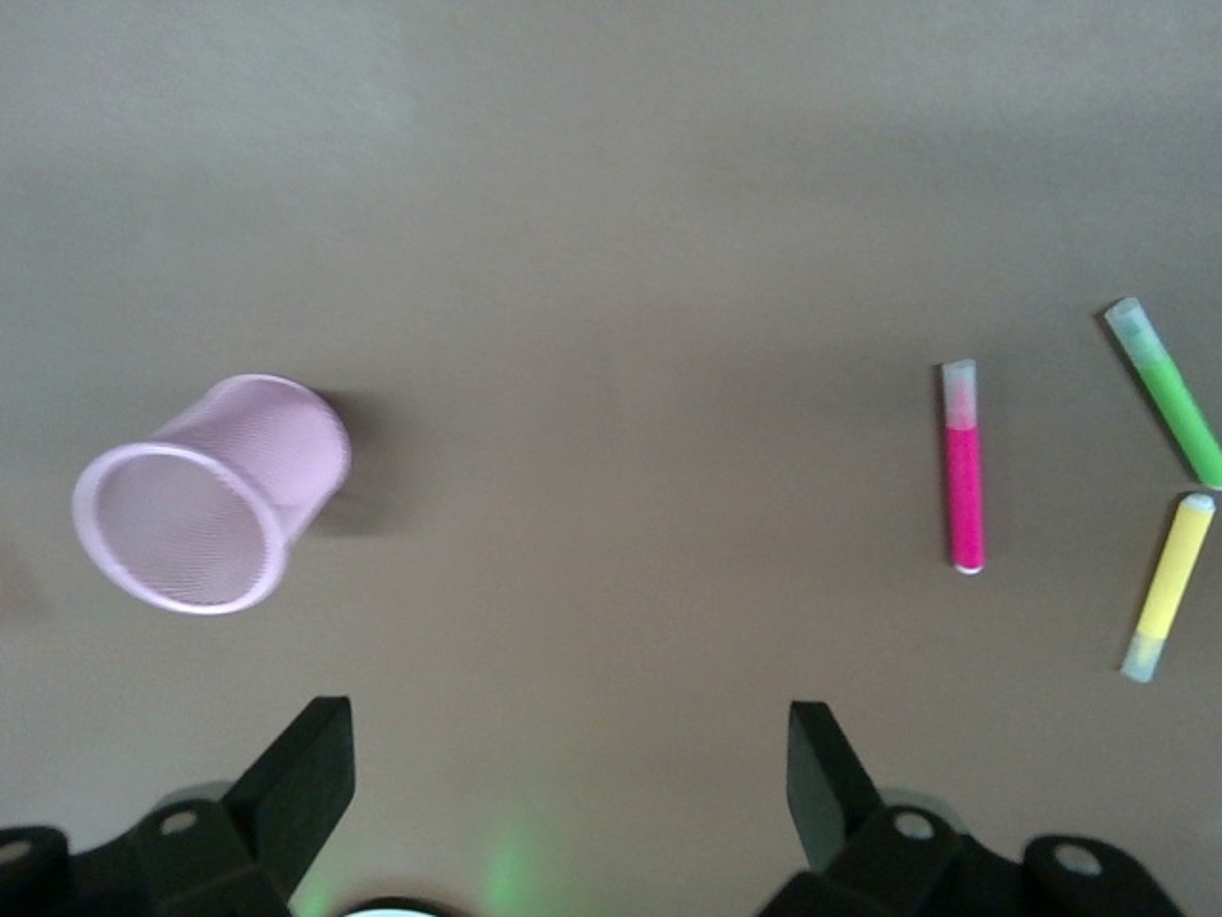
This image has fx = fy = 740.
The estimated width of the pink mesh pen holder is 0.09m.
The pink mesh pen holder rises 0.10m from the tabletop.
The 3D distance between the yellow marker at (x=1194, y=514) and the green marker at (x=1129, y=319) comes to 0.13m.
